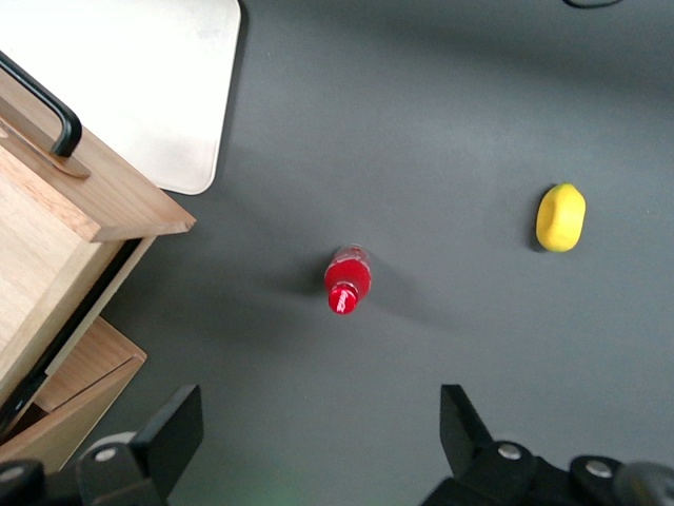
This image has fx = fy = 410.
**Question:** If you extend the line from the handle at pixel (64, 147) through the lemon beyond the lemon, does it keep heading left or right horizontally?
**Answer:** right

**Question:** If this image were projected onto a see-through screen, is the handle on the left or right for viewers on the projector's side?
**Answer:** left

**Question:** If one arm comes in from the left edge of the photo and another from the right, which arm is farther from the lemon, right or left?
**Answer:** left

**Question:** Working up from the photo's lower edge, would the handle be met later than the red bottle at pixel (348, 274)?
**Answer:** yes

